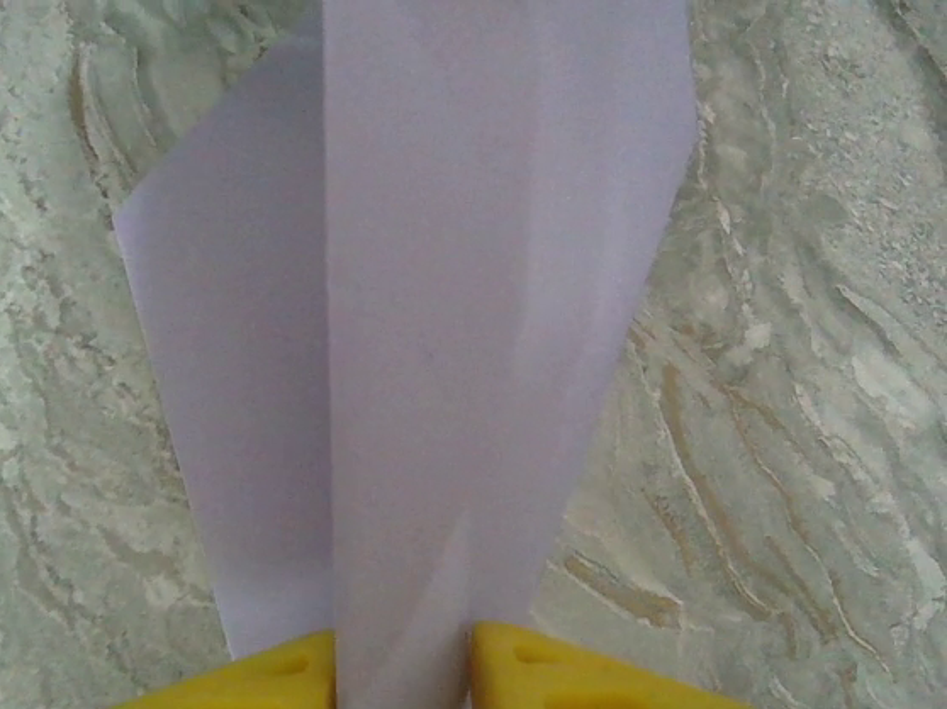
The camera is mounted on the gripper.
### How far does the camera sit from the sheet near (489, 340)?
It's 124 millimetres away.

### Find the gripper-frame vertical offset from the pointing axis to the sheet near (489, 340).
Estimate: 30 millimetres up.

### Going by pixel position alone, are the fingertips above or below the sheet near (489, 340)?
The fingertips appear below the sheet near (489, 340) in the image.

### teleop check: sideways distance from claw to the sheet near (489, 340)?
Roughly 15 millimetres to the right.

